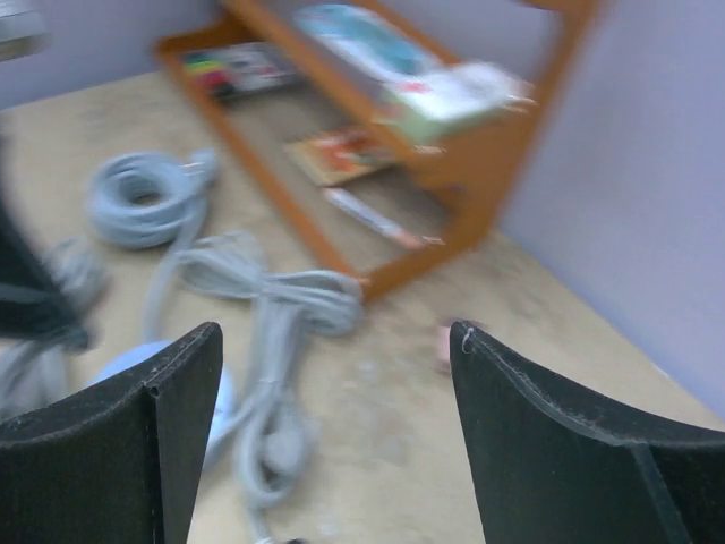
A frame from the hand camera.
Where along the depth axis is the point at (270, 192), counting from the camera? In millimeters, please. Depth: 527 millimeters.
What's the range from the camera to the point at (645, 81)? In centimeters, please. Estimated at 38.4 centimeters.
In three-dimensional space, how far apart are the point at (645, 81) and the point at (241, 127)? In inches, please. Looks like 17.3 inches.
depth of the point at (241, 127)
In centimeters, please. Approximately 62.1 centimeters.
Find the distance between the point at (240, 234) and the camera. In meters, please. Roughly 0.511 meters from the viewpoint.
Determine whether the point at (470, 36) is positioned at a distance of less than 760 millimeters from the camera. Yes
